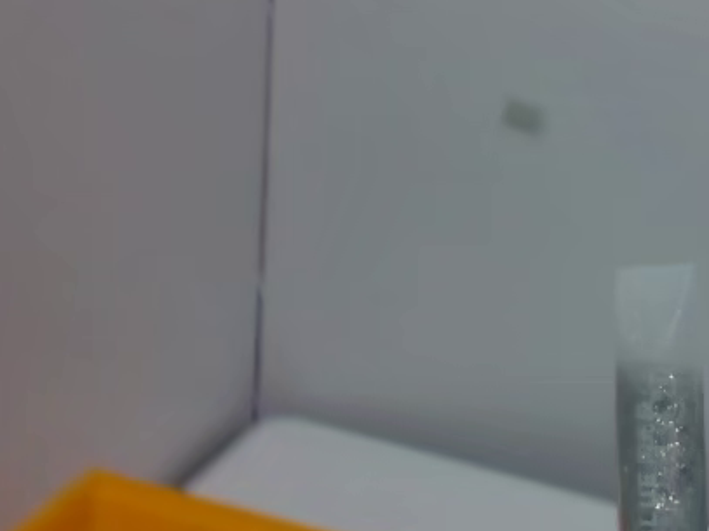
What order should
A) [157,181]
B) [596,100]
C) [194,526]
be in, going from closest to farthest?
[194,526]
[157,181]
[596,100]

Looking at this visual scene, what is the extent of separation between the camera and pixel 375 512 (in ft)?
2.46

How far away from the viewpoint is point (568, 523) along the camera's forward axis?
750mm

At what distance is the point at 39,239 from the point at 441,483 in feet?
1.20

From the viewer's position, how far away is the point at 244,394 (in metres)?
0.88

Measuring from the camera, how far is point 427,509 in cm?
75.8

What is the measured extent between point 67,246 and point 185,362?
0.624 feet

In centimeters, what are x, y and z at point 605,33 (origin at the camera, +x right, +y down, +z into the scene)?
(17.8, -16.5, 74.8)

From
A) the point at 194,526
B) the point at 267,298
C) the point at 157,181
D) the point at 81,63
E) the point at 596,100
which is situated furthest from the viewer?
the point at 267,298

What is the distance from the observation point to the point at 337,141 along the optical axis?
834 mm

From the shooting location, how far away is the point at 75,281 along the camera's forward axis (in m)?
0.61

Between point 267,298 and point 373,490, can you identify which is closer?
point 373,490

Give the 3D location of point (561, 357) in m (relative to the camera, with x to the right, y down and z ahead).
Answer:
(0.163, 0.073, 0.826)

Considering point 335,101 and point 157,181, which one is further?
point 335,101

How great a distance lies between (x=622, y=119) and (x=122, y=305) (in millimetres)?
374

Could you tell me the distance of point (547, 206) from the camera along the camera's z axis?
2.612 feet

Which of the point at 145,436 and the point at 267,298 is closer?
the point at 145,436

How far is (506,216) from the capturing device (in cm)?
80.9

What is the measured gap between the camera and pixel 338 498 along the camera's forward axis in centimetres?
76.5

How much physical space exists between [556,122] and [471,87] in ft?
0.23

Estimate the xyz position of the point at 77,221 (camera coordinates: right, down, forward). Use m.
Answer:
(-0.154, -0.024, 0.603)

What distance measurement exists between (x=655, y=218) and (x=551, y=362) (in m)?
0.14

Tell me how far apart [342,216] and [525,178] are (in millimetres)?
152
